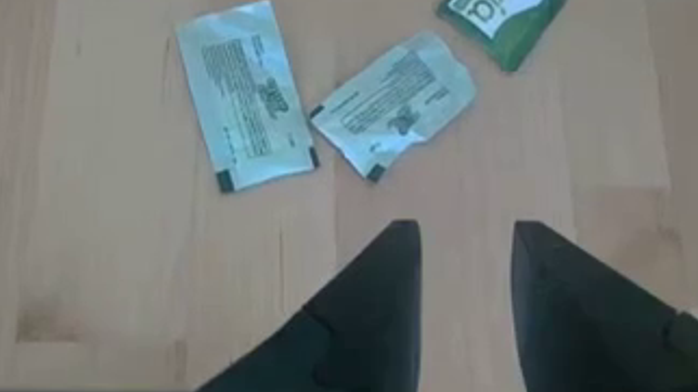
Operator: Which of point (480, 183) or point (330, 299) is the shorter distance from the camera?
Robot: Weighing point (480, 183) against point (330, 299) for camera distance, the nearer is point (330, 299).
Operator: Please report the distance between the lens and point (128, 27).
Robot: From the viewpoint of this photo, point (128, 27) is 237 millimetres away.
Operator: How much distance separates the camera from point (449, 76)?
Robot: Relative to the camera, point (449, 76) sits at a depth of 261 millimetres.
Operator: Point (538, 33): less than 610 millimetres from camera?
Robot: Yes.
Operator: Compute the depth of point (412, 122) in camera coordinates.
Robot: The distance from the camera to point (412, 122) comes out to 253 millimetres.
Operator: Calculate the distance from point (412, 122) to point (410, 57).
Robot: The estimated distance from point (410, 57) to point (412, 122) is 26 millimetres.
